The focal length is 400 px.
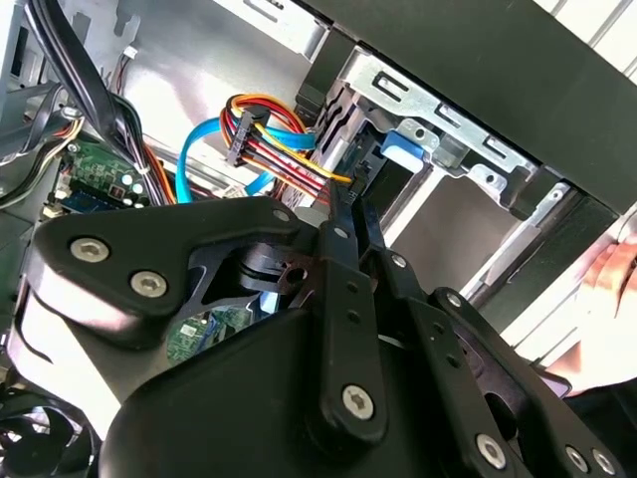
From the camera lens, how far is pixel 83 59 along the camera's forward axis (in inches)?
6.51

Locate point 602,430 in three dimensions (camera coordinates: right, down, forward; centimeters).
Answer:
(36.4, 24.8, 49.7)

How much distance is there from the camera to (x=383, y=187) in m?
0.17

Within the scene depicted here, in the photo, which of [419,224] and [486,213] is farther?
[419,224]

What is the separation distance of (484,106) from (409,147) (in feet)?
0.10

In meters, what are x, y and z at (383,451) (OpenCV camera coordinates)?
(0.011, 0.036, 0.065)

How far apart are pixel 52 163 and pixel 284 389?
31.5cm

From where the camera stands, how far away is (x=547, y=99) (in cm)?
13.0

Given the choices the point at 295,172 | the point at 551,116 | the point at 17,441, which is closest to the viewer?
the point at 551,116

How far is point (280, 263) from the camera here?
111 millimetres

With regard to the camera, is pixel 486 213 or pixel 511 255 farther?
pixel 486 213

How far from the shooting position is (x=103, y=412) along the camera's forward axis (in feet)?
0.21

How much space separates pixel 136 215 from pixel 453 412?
73 millimetres

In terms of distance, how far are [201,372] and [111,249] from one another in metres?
0.03

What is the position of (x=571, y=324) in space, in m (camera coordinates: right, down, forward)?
(0.267, 0.092, 0.409)

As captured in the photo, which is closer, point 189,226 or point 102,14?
point 189,226

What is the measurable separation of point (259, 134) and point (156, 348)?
0.10 m

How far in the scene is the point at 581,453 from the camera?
0.08m

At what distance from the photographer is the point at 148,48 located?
0.28 metres

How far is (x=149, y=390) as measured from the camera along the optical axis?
0.06 metres

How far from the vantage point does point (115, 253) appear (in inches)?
2.84

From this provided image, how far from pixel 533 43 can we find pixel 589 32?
8.92 inches

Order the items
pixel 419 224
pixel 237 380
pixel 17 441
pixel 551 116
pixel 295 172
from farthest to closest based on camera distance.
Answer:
1. pixel 17 441
2. pixel 419 224
3. pixel 295 172
4. pixel 551 116
5. pixel 237 380
